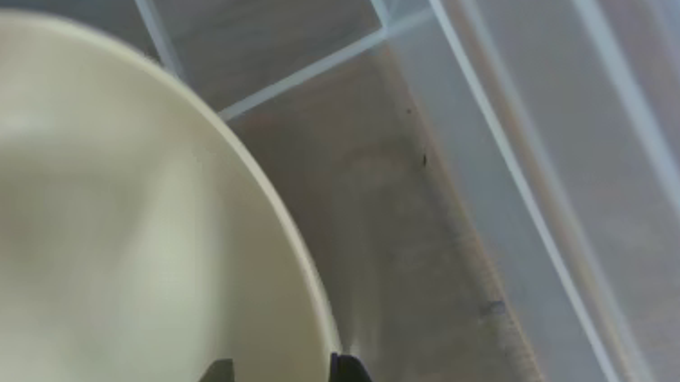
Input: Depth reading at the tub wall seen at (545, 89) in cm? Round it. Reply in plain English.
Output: Close to 18 cm.
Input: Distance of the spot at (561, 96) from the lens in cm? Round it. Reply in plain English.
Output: Depth: 18 cm.
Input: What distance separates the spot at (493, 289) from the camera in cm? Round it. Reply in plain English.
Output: It's about 19 cm away.
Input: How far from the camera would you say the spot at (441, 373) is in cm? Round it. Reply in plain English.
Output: About 19 cm from the camera.
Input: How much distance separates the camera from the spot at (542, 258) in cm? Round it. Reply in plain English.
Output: It's 18 cm away.
